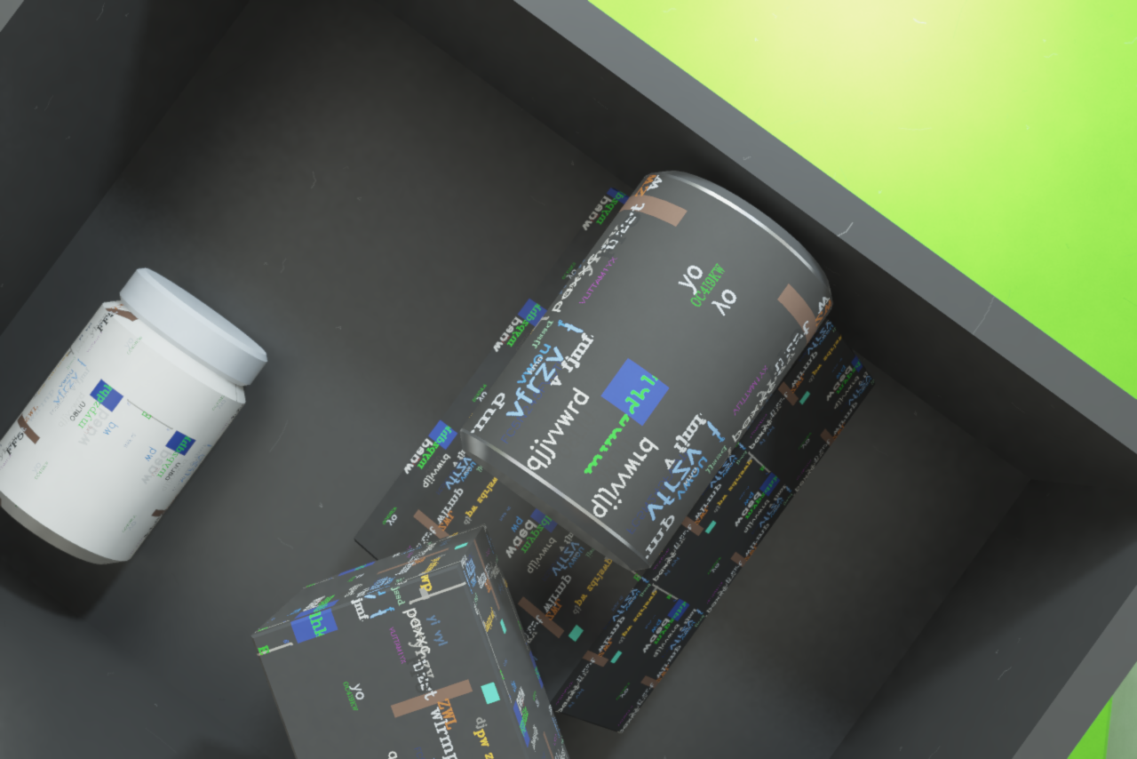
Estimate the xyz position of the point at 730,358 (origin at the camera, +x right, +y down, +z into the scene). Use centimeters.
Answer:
(4.9, -0.6, 46.5)

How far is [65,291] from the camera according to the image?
0.631 metres

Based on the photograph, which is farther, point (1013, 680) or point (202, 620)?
point (202, 620)

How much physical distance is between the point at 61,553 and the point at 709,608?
264 mm

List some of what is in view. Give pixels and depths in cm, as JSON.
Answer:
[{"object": "jar", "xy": [125, 419], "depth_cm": 56.5}]

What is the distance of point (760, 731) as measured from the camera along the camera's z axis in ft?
2.054

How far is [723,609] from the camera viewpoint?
628 millimetres

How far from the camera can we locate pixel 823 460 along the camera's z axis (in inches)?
24.78

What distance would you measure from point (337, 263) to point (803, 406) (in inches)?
8.12

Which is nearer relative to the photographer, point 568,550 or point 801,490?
point 568,550

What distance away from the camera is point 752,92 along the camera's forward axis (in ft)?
2.091

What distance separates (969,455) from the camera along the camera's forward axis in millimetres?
630

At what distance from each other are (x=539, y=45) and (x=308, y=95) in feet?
0.540

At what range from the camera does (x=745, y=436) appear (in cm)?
52.1

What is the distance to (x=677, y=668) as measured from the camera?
2.057 ft

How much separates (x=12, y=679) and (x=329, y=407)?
16.7 centimetres

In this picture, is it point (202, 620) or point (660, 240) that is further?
point (202, 620)

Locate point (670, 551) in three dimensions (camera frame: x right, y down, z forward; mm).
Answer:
(34, 58, 524)
